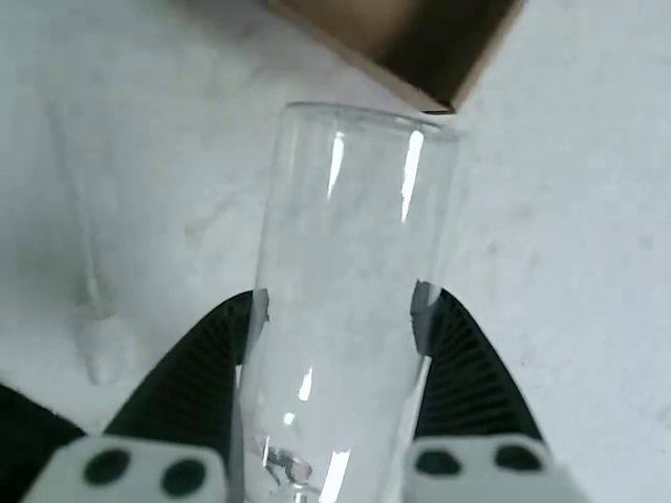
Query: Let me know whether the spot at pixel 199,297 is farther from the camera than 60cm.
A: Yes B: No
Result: B
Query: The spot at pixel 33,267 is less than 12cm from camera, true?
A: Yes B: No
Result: B
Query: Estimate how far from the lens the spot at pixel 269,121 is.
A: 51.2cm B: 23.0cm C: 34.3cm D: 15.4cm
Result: B
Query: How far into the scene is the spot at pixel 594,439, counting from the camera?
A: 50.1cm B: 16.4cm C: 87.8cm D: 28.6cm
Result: D
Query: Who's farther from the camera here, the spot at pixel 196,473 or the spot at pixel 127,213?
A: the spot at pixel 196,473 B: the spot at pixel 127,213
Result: B
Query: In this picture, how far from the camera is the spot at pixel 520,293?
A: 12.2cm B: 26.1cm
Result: B
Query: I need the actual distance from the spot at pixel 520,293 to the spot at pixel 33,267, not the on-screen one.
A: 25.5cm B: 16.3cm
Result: A
